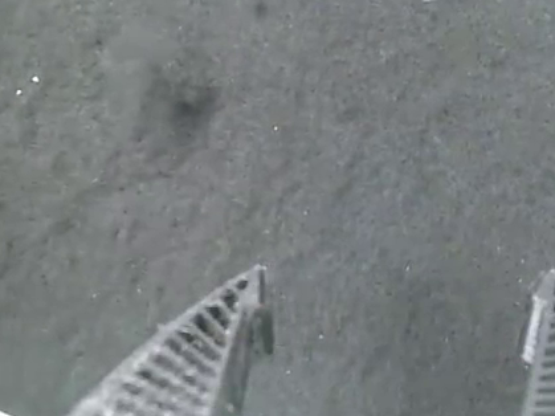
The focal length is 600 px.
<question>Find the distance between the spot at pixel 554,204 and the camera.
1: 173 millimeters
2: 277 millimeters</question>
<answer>1</answer>
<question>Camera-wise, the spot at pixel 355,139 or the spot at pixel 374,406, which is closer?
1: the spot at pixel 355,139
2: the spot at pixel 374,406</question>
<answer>2</answer>
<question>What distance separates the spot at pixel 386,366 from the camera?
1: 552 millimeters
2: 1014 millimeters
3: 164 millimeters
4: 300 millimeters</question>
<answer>3</answer>
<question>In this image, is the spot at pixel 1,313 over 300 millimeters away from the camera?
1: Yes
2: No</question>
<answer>2</answer>
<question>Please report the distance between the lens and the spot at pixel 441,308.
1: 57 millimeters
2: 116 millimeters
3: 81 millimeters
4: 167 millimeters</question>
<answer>4</answer>
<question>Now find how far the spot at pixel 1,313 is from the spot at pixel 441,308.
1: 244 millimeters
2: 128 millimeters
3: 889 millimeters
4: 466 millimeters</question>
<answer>2</answer>
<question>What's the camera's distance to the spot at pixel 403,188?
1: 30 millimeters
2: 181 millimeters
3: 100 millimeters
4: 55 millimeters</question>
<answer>2</answer>
